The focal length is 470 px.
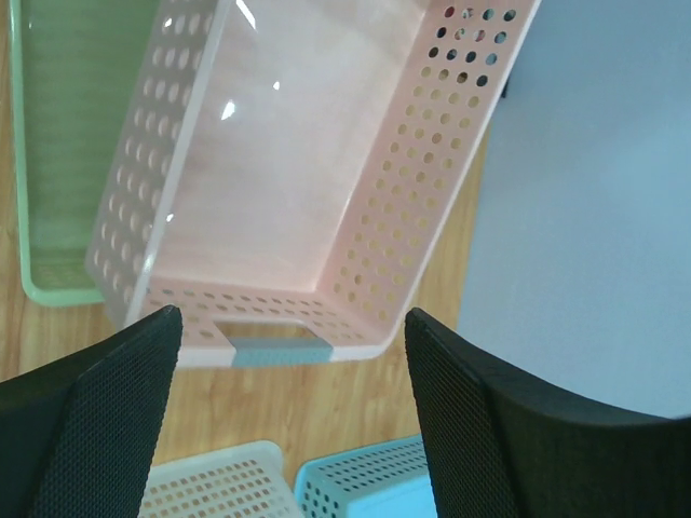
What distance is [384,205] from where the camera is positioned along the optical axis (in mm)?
358

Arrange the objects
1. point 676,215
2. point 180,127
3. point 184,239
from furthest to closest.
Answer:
point 676,215 > point 184,239 > point 180,127

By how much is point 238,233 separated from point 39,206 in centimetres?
16.6

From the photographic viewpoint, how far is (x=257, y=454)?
1.723 feet

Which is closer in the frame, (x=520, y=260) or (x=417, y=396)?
(x=417, y=396)

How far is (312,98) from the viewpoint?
12.49 inches

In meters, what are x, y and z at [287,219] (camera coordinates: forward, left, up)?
(0.343, 0.043, 0.029)

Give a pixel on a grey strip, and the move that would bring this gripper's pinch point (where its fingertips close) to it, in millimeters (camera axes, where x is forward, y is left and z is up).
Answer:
(278, 351), offset (115, 21, -34)

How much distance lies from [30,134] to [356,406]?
50.3 centimetres

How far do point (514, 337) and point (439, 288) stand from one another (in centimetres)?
13.3

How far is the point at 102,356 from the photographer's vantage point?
0.311 feet

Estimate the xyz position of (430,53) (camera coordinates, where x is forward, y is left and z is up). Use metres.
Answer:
(0.349, -0.062, 0.153)

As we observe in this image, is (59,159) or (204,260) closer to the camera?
(204,260)

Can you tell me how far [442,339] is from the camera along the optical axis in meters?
0.113

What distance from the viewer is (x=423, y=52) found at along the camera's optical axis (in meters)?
0.351

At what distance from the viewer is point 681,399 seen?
592 millimetres

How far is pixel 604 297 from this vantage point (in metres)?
0.654

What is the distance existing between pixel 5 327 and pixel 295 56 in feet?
0.976
